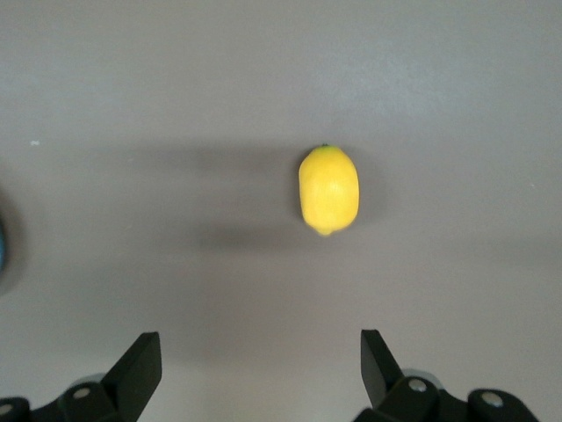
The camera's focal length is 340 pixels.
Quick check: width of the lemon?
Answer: Probably around 56mm.
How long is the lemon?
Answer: About 86mm.
